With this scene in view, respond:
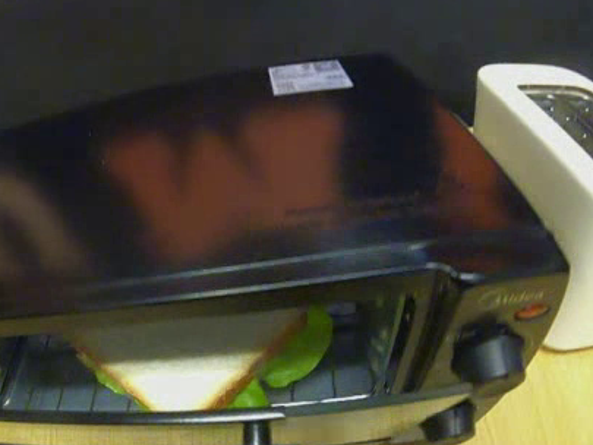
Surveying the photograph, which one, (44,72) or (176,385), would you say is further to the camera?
(44,72)

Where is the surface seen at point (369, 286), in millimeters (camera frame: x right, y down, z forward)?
(25, 23, 156)

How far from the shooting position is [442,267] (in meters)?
0.154

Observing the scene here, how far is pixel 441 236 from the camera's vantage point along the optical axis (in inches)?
6.46

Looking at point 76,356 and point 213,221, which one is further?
point 76,356

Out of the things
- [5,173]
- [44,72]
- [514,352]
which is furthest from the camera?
[44,72]

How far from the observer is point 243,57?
0.580 m

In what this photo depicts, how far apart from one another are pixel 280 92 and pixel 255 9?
33.4cm

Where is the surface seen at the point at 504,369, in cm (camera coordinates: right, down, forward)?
(8.4, 5.8, 16.5)

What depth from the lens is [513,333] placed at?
0.176 metres

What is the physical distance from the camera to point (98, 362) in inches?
8.72

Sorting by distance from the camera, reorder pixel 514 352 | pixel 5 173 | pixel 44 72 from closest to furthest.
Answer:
pixel 514 352 → pixel 5 173 → pixel 44 72

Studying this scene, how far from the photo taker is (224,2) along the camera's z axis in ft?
1.699

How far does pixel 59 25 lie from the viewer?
0.507m

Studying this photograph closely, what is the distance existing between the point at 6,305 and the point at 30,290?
0.46 inches

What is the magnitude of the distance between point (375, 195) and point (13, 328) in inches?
6.01

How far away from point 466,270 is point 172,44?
52.1cm

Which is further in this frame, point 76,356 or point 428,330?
point 76,356

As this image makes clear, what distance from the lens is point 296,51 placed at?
0.582 meters

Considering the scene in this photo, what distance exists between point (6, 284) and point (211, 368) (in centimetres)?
10.7

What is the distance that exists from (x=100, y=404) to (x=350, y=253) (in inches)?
8.54

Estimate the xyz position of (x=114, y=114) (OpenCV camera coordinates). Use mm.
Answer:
(-108, -80, 279)

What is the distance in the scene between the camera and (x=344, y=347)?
0.268 meters
